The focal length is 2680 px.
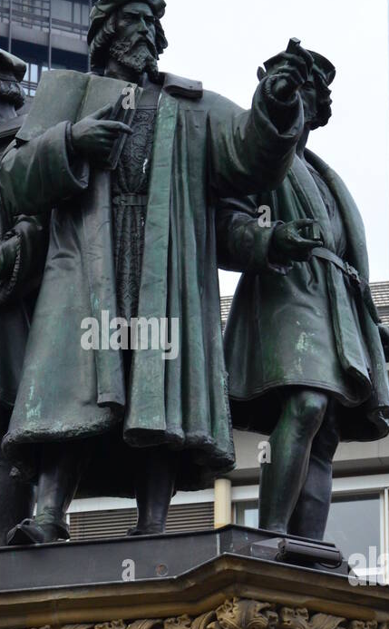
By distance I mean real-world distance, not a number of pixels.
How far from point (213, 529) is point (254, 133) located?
224 cm

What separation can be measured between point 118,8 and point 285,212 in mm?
1408

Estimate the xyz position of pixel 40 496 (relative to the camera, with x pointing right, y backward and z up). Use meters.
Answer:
(-0.74, -12.88, -0.87)

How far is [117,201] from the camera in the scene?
13394mm

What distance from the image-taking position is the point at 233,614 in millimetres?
11589

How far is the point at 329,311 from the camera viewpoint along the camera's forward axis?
1337 centimetres

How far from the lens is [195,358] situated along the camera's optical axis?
12971 mm

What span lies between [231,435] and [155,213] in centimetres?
115

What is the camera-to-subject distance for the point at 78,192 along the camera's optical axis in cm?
1325

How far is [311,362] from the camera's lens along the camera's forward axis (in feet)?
43.2

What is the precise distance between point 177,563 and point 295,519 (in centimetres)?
153

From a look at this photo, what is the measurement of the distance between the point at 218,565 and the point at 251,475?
110 ft

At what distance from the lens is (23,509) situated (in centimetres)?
1343

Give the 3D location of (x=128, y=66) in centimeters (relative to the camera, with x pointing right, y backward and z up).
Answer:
(-34, -1389, 128)

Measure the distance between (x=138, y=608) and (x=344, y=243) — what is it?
9.09 ft

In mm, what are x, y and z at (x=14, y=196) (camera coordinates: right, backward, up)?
(-897, -13336, 586)

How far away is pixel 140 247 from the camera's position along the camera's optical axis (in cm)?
1325

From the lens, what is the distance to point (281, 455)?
1305 cm
